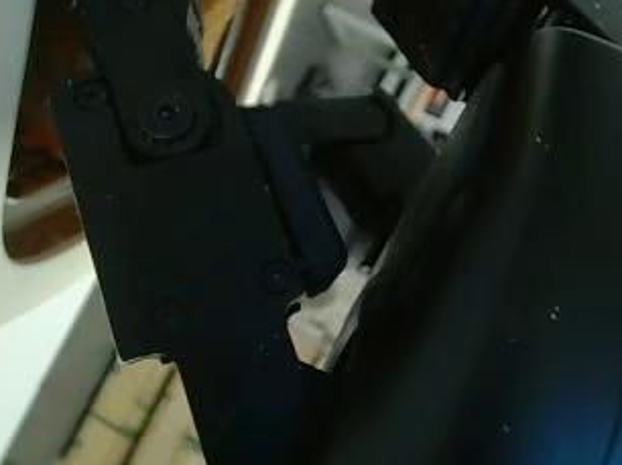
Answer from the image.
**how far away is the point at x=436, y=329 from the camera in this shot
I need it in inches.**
2.4 inches

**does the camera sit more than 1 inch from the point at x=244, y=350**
Yep

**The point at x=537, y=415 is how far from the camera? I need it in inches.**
2.2 inches

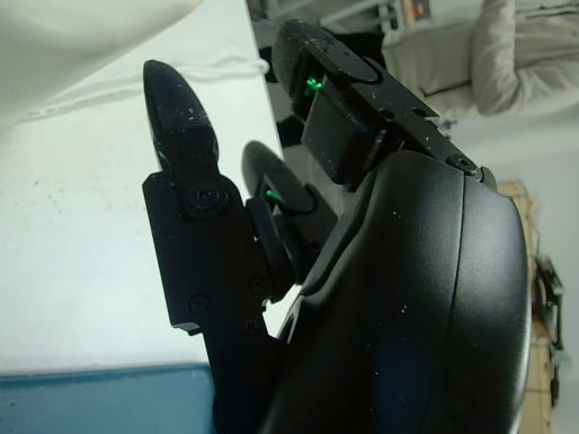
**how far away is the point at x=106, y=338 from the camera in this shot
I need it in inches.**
10.0 inches

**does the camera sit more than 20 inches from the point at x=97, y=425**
Nope

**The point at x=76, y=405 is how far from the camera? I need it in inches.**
9.0 inches

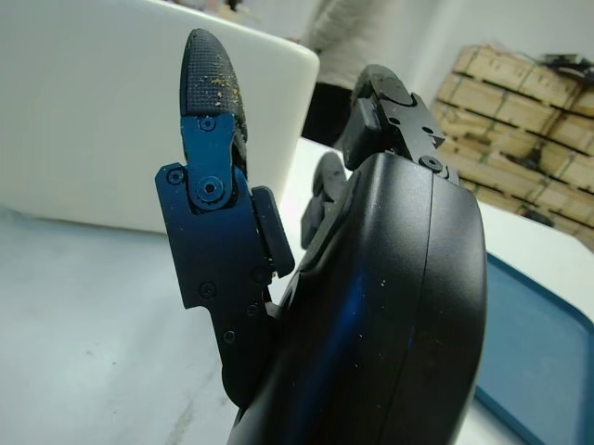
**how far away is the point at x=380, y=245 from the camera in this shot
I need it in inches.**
2.4 inches

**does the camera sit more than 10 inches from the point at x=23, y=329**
Nope

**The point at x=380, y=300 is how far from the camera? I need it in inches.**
2.2 inches

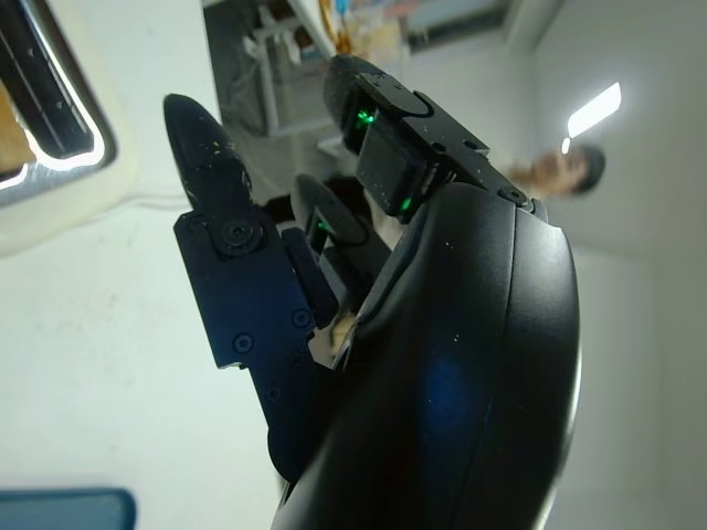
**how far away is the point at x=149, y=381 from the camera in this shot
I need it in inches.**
14.4 inches

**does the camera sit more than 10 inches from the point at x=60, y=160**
Nope

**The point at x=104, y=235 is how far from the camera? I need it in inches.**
13.2 inches

